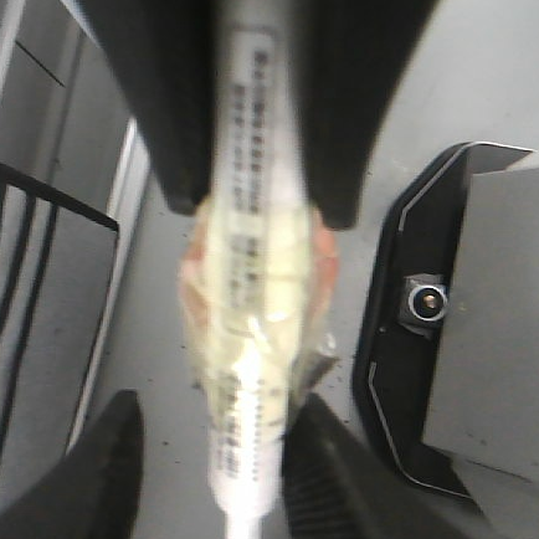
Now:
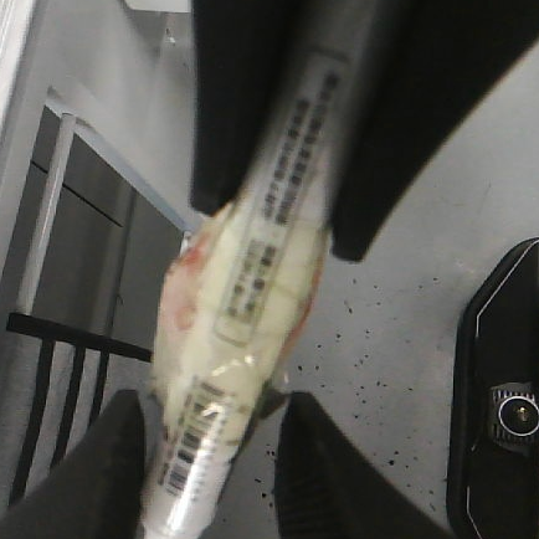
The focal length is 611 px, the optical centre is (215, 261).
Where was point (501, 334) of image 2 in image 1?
[422, 229]
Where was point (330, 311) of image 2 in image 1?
hidden
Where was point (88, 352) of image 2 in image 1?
[39, 201]
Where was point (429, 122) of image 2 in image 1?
moved
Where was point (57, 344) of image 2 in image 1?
[9, 188]
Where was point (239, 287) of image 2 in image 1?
moved
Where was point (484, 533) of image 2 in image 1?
[381, 401]
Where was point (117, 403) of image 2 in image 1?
on the gripper
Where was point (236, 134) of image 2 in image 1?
moved
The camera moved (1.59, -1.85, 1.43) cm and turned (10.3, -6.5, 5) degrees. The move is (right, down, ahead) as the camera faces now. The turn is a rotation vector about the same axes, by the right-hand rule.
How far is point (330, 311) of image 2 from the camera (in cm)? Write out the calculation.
Match in image 1: hidden, so can't triangulate
Estimated depth: about 103.7 cm
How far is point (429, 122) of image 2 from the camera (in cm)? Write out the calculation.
Match in image 1: it moved, so can't triangulate
Estimated depth: about 7.2 cm
